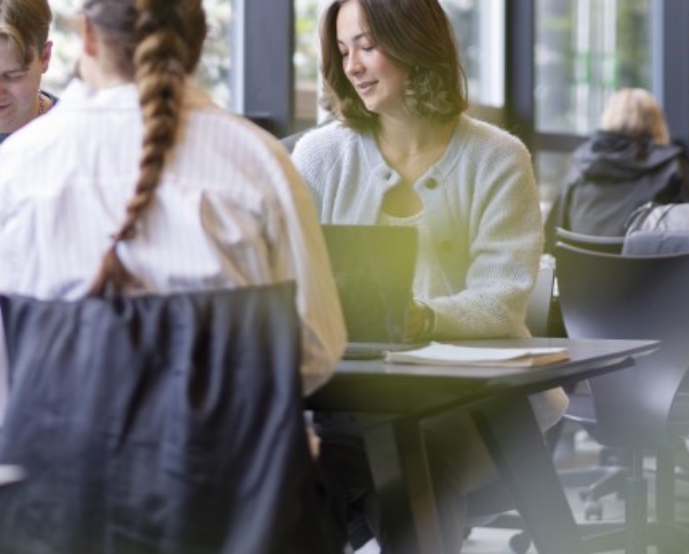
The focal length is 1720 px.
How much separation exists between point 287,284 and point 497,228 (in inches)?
43.8

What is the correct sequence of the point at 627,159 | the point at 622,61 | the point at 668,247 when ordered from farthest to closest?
1. the point at 622,61
2. the point at 627,159
3. the point at 668,247

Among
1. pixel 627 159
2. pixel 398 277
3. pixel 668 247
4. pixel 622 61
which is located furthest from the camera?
pixel 622 61

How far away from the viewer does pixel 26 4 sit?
123 inches

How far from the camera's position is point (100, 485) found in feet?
6.05

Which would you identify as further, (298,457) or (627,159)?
(627,159)

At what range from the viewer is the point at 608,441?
382cm

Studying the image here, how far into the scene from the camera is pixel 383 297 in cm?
252

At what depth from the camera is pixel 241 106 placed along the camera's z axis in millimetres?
5599

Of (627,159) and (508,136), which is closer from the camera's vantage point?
(508,136)

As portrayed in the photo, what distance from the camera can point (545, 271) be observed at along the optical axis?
3.89 meters

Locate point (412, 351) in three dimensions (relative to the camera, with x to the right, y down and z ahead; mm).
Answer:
(97, 106, 2469)

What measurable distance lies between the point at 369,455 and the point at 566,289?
1.68 meters

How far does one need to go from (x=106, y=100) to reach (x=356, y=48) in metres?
1.04

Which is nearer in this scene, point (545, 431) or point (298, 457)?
point (298, 457)

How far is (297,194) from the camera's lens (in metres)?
2.05

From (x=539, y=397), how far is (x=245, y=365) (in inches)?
47.2

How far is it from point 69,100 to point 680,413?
2.24 m

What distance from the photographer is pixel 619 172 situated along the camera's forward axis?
240 inches

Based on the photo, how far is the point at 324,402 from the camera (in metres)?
2.18

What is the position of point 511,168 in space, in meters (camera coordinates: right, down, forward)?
(0.29, -0.19, 3.00)

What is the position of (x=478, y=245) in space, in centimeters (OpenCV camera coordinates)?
(23, -5, 297)

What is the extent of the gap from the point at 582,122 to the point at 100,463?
6.30m
